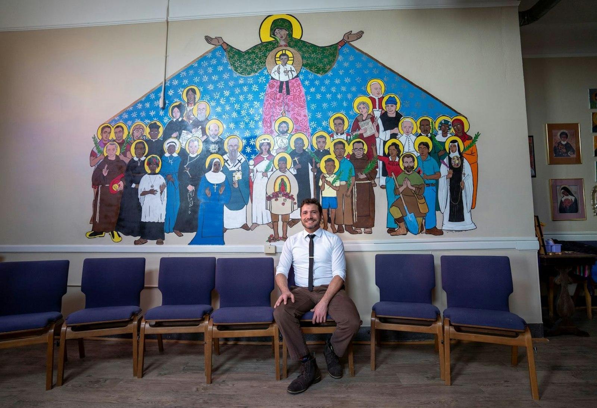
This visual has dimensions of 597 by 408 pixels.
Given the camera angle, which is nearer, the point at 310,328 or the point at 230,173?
the point at 310,328

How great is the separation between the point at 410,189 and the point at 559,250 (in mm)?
2107

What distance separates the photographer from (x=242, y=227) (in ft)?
12.5

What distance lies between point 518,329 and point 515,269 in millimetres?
1329

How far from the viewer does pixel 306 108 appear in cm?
386

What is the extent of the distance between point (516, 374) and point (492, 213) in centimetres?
166

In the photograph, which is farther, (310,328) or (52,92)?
(52,92)

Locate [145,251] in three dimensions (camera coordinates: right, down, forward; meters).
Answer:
(-1.78, 0.55, 3.83)

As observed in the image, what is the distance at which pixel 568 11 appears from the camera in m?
4.61

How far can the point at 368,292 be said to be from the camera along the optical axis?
371 cm

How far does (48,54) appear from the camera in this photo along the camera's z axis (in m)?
4.16

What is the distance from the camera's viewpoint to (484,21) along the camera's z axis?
3.91m

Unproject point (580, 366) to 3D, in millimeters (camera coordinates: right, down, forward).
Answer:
(2493, 1430, 2906)

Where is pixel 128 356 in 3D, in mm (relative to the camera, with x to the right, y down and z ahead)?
(-1715, 1533, 3314)

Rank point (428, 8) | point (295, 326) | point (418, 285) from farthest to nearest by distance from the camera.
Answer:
point (428, 8) > point (418, 285) > point (295, 326)

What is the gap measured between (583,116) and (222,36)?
529 cm

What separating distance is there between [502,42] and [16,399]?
5.80m

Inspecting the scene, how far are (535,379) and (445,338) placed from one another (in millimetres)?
635

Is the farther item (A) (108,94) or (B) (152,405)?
(A) (108,94)

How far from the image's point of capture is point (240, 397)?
247 cm

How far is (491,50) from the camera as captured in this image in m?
3.88

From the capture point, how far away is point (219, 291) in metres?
3.41

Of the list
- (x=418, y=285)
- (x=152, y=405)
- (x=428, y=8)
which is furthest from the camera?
(x=428, y=8)
